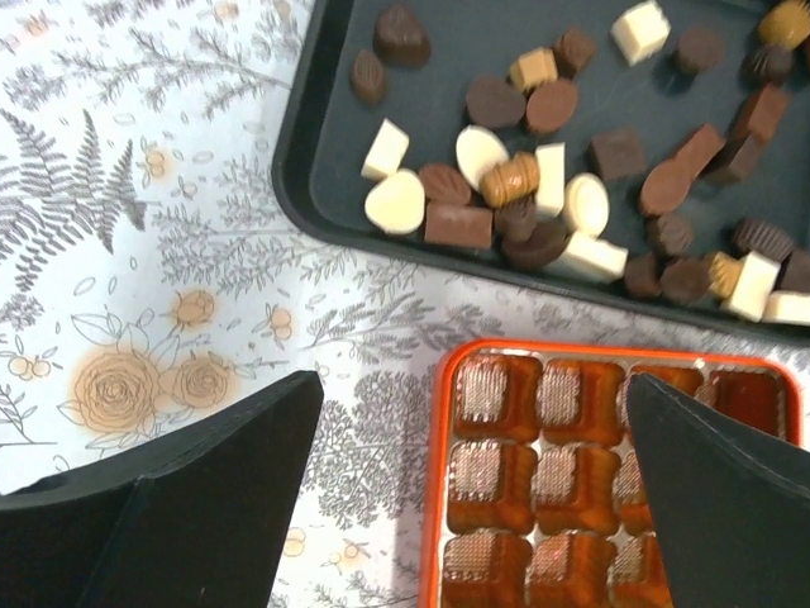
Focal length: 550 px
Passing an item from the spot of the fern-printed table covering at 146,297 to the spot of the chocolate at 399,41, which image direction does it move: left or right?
Right
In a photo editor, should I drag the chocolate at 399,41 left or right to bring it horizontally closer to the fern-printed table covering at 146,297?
Left
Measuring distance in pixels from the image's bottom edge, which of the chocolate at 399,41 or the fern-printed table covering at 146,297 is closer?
The fern-printed table covering
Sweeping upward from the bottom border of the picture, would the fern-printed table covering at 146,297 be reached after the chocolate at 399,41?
No
